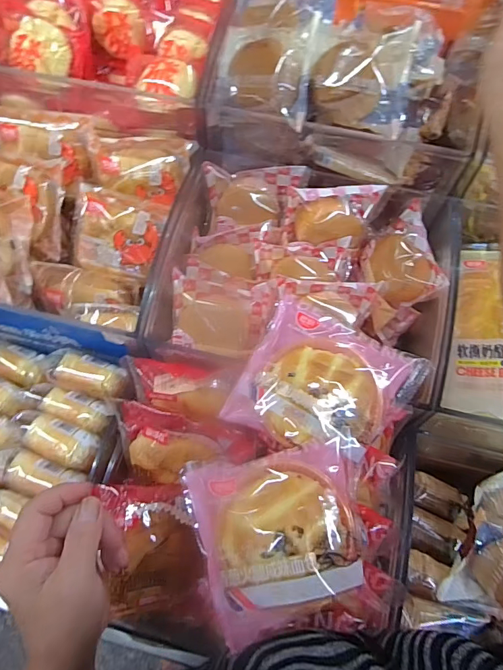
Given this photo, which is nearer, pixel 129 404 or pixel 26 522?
pixel 26 522

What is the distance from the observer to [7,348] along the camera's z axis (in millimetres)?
493

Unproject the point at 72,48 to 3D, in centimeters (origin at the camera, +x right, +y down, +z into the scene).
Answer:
(-21.4, -34.2, 50.6)

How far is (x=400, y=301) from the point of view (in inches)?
19.01

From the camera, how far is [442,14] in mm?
543

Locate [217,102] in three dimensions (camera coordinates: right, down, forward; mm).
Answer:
(-38, -260, 473)

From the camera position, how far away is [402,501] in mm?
420

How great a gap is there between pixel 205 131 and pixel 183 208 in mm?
99

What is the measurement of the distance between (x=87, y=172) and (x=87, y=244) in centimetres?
9.9

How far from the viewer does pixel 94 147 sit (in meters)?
0.51

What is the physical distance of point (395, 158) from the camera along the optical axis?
489mm

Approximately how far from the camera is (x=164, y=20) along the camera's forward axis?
0.51 meters

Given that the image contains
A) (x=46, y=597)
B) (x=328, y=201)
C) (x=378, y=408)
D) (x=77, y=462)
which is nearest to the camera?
(x=46, y=597)

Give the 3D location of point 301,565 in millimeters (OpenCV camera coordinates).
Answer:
(36, 166, 306)

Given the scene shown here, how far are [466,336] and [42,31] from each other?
0.59 m

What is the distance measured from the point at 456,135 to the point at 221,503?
0.53 metres

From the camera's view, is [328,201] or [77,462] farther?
[328,201]

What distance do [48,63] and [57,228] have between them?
0.619 feet

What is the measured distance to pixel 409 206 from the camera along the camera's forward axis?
1.593 ft

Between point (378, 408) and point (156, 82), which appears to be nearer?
point (378, 408)

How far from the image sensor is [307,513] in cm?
32.2

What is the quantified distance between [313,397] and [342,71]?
0.33 meters

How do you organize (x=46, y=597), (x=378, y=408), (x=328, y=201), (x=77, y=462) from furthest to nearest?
(x=328, y=201)
(x=77, y=462)
(x=378, y=408)
(x=46, y=597)
